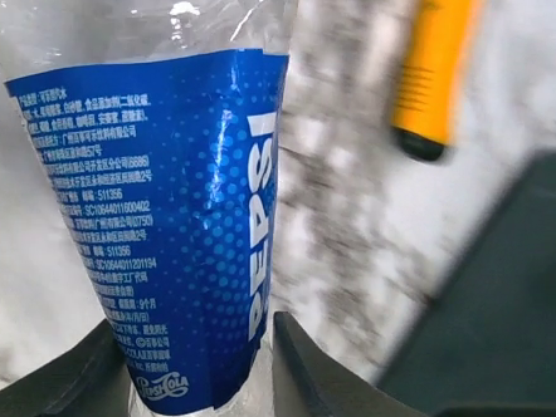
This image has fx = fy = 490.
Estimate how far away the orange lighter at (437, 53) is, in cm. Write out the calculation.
Physical span ≈ 2.8 cm
Opposite edges: (406, 46), (465, 59)
Apparent span = √((465 - 406)² + (59 - 46)²) = 60 px
Distance = focal length · physical span / apparent span = 490 · 2.8 / 60 = 22.9 cm
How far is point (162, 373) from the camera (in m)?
0.113
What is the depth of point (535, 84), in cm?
30.4
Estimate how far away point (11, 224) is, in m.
0.179
